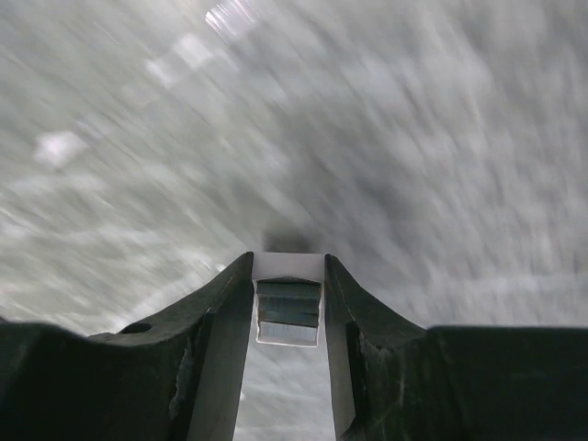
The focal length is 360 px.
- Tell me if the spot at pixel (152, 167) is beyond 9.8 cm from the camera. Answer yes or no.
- yes
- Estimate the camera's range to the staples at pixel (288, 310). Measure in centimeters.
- Estimated at 14.2 cm.
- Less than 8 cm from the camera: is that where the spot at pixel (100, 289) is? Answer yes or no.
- no
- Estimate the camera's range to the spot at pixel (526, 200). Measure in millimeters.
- Its depth is about 145 mm.
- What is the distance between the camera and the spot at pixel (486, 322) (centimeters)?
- Estimated at 18.6 cm.
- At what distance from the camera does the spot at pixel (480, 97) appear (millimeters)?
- I'd estimate 123 mm.
